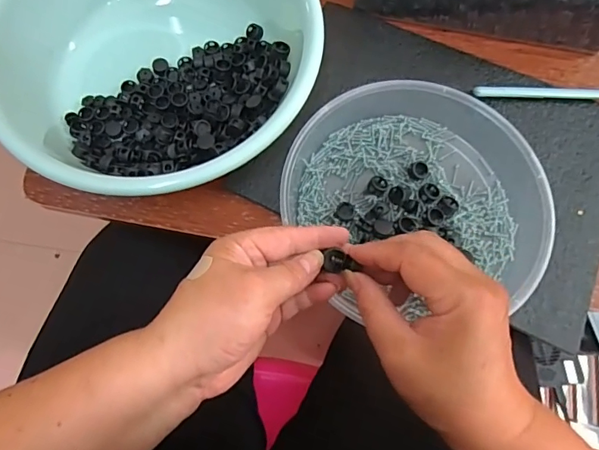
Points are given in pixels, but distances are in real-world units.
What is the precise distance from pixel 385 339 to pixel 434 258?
0.05m

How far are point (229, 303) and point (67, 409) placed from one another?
100mm

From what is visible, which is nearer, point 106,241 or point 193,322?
point 193,322

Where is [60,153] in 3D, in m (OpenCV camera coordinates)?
(-0.237, -0.070, 0.435)

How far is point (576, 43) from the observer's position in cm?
51.9

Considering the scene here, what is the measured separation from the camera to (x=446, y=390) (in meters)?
0.26

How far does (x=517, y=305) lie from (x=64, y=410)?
1.098ft

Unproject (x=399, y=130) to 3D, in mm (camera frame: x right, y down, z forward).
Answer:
(100, -96, 467)

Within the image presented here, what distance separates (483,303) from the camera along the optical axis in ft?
0.82

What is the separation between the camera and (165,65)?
0.48m

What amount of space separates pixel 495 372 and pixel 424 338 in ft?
0.12

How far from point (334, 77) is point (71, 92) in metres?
0.28

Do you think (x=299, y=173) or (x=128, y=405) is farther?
(x=299, y=173)

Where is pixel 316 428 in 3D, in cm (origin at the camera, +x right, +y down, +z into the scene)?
(1.4, 19.1, 45.9)

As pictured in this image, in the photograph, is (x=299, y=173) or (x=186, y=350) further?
(x=299, y=173)

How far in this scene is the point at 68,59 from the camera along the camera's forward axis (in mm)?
458

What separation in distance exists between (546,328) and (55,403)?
0.39 meters

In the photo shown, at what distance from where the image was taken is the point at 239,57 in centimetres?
47.6

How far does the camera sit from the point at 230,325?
25.8 centimetres

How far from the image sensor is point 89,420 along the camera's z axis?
0.24 m

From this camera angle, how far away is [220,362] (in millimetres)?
263

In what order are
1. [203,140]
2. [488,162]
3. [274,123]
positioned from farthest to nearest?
[488,162], [203,140], [274,123]

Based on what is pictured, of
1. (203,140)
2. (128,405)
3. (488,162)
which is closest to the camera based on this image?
(128,405)
